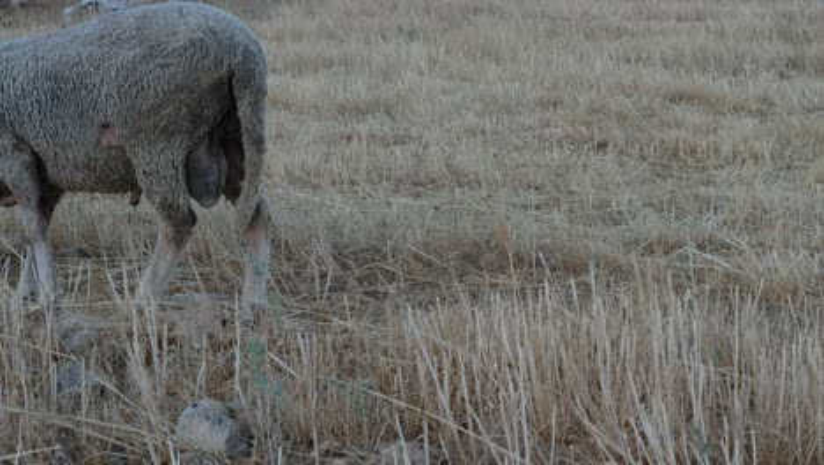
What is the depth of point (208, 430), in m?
2.957
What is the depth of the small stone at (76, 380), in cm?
340.8
